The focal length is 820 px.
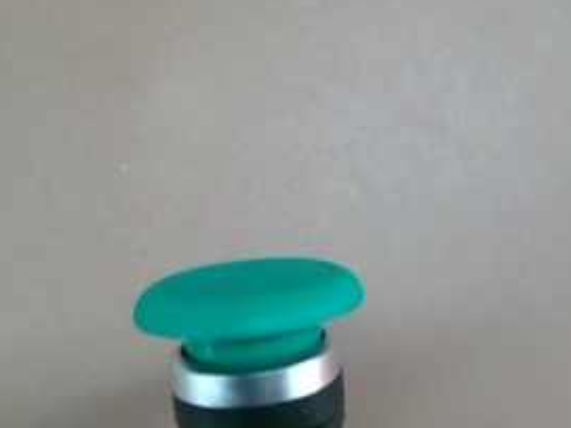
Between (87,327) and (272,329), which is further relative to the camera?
(87,327)

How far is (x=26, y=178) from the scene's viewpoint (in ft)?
1.442

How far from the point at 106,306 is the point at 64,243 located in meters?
0.040

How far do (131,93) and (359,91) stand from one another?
0.120 m

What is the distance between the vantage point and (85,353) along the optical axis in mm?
435

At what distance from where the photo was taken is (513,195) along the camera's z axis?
0.423 metres

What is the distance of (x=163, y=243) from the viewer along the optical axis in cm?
43.4

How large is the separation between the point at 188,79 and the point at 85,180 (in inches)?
3.00

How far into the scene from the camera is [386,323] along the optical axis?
0.426 meters

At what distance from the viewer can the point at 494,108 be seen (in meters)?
0.425

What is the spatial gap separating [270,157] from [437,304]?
117mm

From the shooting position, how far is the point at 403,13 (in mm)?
430

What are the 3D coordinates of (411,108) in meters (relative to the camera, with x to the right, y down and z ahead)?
(0.067, -0.056, 0.428)

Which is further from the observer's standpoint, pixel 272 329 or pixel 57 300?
pixel 57 300

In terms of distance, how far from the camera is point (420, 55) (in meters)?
0.429

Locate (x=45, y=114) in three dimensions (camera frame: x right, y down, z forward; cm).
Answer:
(-12.6, -5.2, 44.0)

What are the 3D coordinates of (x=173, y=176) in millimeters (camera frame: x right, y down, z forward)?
(-58, -20, 435)

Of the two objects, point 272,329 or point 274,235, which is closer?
point 272,329

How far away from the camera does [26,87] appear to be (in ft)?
1.447

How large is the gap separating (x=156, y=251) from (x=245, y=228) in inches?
1.89

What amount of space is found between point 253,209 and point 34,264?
119mm
